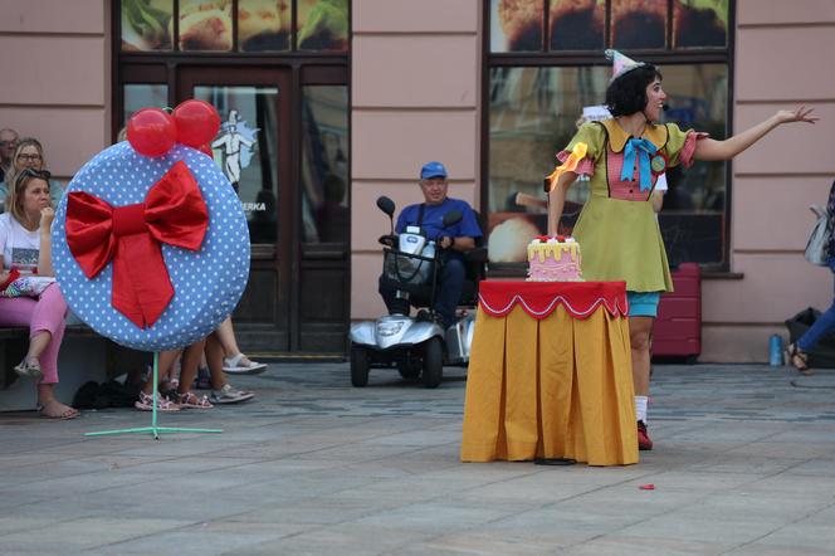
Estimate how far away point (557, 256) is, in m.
13.177
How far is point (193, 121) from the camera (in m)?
15.124
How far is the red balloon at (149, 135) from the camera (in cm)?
1484.6
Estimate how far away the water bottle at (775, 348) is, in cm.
2382.5
